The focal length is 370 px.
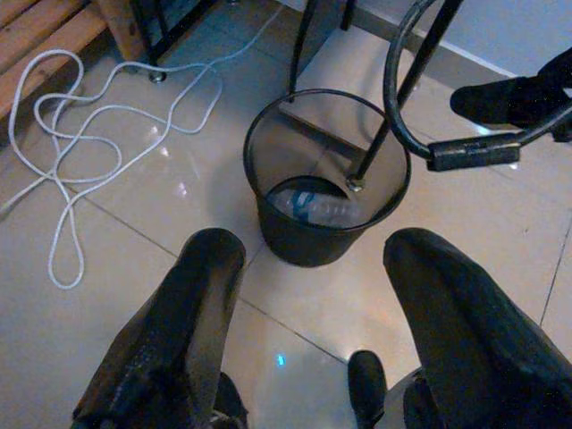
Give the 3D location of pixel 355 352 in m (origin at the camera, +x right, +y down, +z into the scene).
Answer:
(0.125, 0.255, 0.672)

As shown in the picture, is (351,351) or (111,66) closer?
(351,351)

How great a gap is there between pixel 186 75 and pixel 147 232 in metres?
0.395

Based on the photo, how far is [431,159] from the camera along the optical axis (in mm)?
131

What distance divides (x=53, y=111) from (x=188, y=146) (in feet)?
0.969

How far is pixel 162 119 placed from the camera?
817 millimetres

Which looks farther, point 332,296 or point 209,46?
point 209,46

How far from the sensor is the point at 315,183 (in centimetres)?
79.1

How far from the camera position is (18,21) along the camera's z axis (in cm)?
73.9

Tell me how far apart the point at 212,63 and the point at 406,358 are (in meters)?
0.779

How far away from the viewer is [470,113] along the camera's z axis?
0.779 ft

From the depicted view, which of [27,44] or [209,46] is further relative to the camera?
[209,46]

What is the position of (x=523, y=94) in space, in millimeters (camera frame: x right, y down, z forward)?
(132, -67, 202)

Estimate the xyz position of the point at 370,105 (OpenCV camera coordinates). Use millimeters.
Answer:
(141, -185, 619)

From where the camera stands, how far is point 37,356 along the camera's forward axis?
0.625m

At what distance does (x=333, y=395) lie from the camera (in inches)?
25.37

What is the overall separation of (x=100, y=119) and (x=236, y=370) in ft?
1.991

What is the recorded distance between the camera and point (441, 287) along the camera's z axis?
75 millimetres

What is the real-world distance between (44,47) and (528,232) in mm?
1079

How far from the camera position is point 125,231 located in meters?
0.723

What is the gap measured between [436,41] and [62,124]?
0.752m
